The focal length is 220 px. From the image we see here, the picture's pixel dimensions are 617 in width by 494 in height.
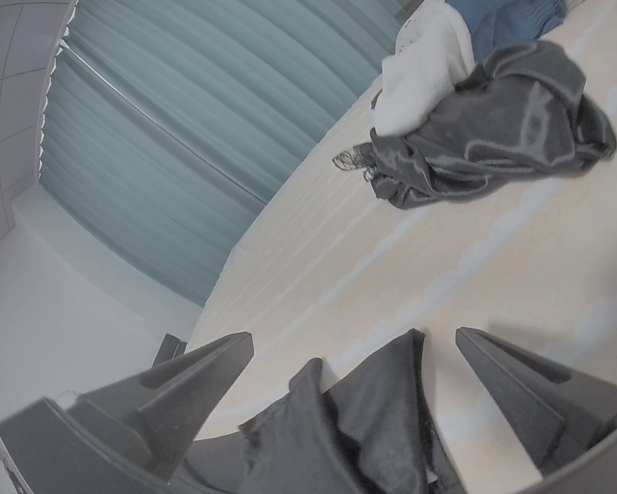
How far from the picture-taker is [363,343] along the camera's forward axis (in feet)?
0.541

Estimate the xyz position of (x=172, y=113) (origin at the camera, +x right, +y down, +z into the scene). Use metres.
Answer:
(-0.955, -0.859, 1.256)

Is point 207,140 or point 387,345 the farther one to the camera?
point 207,140

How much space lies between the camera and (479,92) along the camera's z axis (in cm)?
11.5

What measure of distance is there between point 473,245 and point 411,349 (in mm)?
78

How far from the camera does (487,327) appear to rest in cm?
9.2

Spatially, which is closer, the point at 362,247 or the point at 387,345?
the point at 387,345

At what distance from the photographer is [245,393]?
28.8 cm

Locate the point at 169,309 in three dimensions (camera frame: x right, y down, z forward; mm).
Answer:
(-1512, 686, 2254)

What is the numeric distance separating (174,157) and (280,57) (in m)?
1.005

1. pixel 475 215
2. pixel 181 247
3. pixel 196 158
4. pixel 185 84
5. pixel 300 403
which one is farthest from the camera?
pixel 181 247

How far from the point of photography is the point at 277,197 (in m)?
1.085

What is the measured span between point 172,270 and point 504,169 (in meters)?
2.575

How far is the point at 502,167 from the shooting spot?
0.106 m

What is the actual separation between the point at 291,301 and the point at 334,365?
0.472ft

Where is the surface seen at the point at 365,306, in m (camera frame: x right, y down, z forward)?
(0.048, 0.051, 0.185)

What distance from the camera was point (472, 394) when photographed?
82 millimetres

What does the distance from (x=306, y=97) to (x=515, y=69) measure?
4.490ft

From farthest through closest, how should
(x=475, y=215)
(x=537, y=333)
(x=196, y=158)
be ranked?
(x=196, y=158) → (x=475, y=215) → (x=537, y=333)

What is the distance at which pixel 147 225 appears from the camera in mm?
1823

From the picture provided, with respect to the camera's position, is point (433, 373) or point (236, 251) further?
point (236, 251)

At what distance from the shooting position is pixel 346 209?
0.319 m

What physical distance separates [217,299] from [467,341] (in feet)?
3.388
